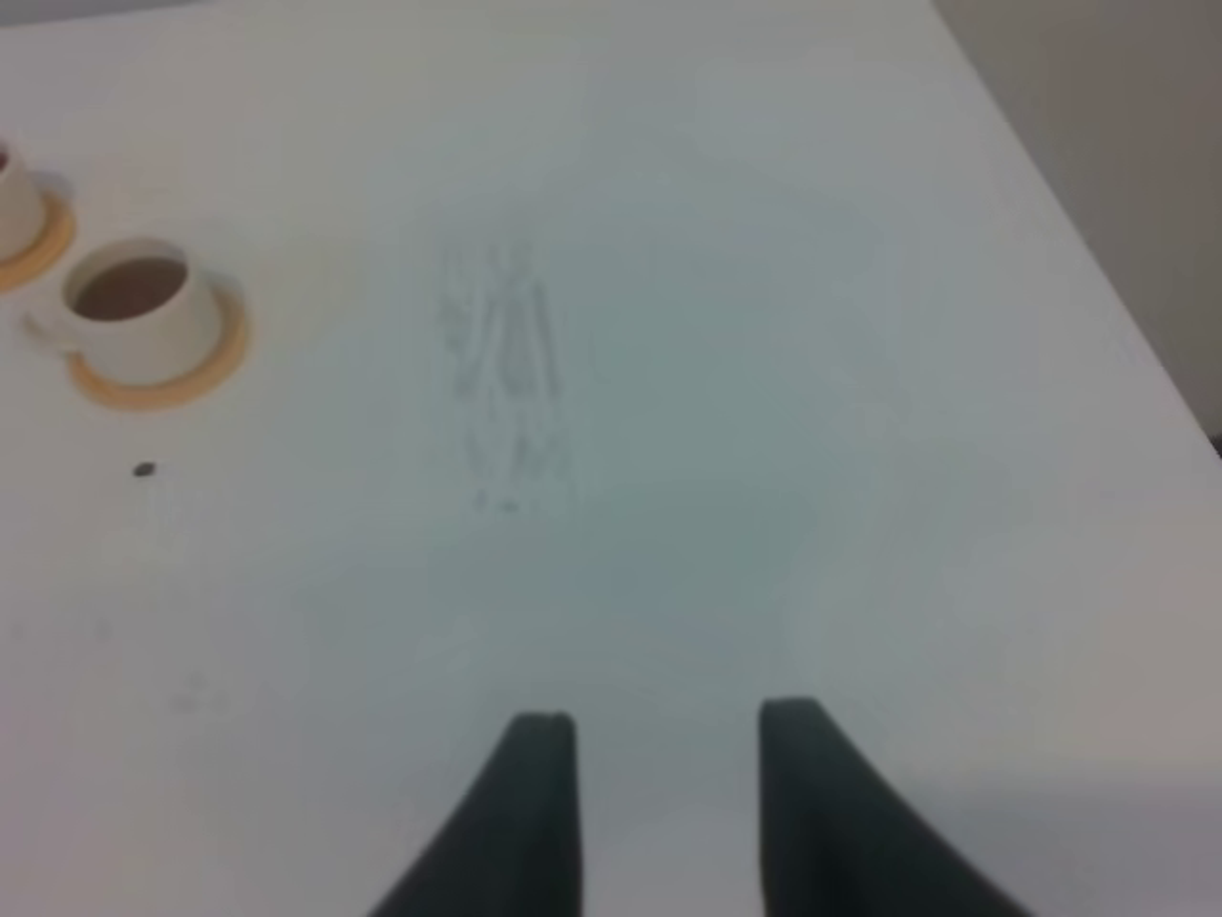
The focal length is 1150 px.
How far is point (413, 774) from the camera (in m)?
0.37
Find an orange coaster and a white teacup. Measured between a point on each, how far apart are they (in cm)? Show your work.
Orange coaster: at (226, 358), depth ≈ 48.1 cm
White teacup: at (138, 310), depth ≈ 47.7 cm
Difference in the image plane ≈ 3.9 cm
Depth difference = 48.1 − 47.7 = 0.4 cm
Total distance = √(difference in the image plane² + depth difference²) = √(3.9² + 0.4²) = 3.9 cm
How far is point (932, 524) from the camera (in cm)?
42.8
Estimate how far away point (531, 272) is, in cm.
52.0
